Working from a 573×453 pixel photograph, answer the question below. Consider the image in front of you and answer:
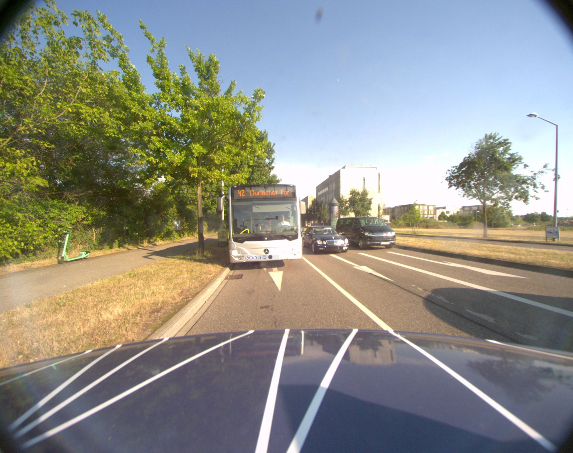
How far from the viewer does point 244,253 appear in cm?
651

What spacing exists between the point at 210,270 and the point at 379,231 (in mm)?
8650

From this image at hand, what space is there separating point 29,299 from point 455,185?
34094 mm

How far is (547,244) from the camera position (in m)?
15.6

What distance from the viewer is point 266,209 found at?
694 cm

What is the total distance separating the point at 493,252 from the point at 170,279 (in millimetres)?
12838

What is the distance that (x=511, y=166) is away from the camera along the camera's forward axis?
2076 centimetres

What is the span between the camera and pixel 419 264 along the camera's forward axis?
24.6 ft

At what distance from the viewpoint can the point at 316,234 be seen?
1138 centimetres

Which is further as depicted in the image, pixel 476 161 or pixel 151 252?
pixel 476 161

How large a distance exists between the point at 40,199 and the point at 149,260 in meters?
4.49

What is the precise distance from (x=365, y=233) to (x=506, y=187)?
1979 cm

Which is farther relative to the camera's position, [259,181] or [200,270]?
[259,181]

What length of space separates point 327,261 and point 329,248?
1.71 m

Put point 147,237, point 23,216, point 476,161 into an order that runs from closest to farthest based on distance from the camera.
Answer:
point 23,216
point 147,237
point 476,161

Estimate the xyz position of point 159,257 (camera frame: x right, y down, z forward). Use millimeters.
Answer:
(-6047, 1376, 9519)

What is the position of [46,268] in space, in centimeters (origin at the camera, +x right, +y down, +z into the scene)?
(-815, 135, 679)

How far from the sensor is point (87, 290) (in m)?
4.75

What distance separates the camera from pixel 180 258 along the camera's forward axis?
909 cm

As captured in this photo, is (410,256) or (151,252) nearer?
(410,256)

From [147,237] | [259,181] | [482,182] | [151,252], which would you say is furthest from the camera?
[482,182]

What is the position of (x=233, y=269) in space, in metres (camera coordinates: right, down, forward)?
(-2.10, 1.60, 7.88)

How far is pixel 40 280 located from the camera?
5.58 m
